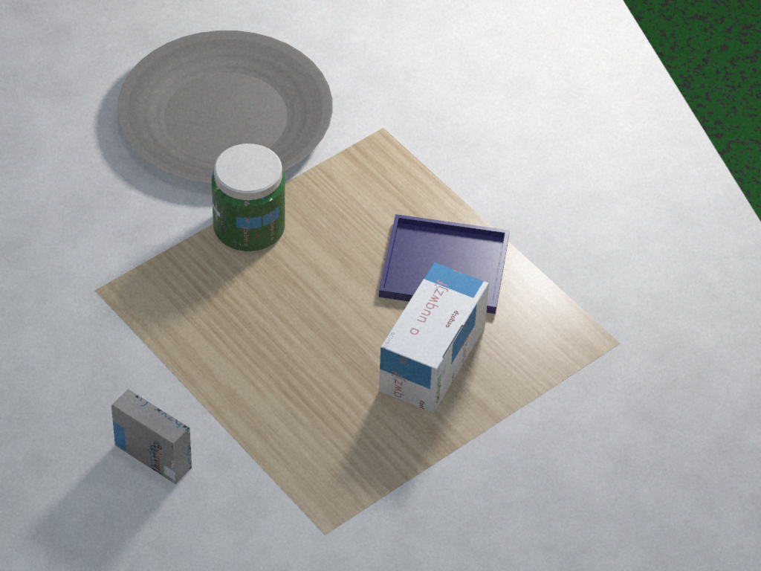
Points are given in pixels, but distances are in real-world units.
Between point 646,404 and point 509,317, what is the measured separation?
7.35 inches

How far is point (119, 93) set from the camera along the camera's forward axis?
2.876m

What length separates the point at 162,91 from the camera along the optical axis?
286.9cm

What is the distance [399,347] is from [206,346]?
230 millimetres

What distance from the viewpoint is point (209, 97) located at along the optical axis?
112.97 inches

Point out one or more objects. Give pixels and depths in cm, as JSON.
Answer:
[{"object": "jar", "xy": [248, 198], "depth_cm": 264.8}, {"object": "plate", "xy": [223, 101], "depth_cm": 286.6}]

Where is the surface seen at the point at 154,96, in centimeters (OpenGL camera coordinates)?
(-27.0, 22.5, -286.1)

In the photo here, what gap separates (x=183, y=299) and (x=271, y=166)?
6.98 inches

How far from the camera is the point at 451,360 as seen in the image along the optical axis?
2.566 m

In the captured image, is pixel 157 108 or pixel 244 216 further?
pixel 157 108

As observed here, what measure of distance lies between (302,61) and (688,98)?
1094 mm

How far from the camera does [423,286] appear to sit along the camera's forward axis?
8.501 ft

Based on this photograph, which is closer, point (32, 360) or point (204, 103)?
point (32, 360)

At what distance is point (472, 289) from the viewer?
101.98 inches

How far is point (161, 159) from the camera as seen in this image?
278.4 cm

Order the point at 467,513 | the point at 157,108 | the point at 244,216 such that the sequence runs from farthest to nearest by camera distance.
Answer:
1. the point at 157,108
2. the point at 244,216
3. the point at 467,513

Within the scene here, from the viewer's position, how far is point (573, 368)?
8.604 feet

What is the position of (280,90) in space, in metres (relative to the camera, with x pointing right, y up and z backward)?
(-0.120, 0.234, -2.879)
